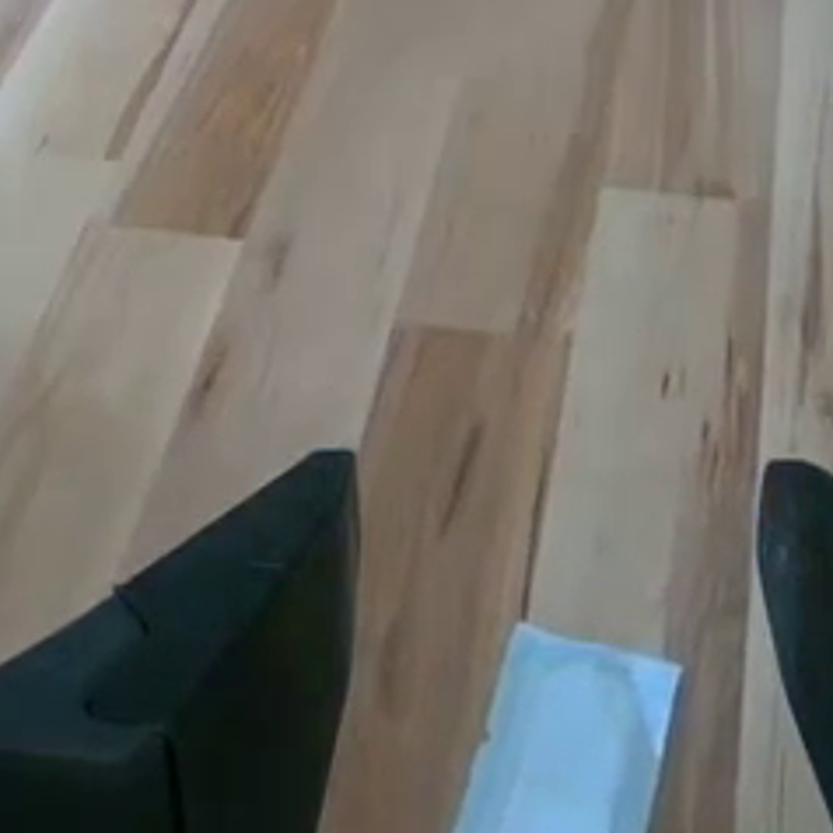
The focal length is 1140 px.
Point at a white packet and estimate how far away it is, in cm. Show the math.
Position in the image: (554, 757)
Edges: (470, 779), (645, 829)
Size in the image = sqrt((645 - 470)**2 + (829 - 779)**2) = 182 px
Real size ~ 3.4 cm
Distance = focal length * real size / size in the image = 1140 * 3.4 / 182 = 21.3 cm
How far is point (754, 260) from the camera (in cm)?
28.0
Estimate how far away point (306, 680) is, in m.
0.084
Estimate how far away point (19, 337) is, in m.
0.281
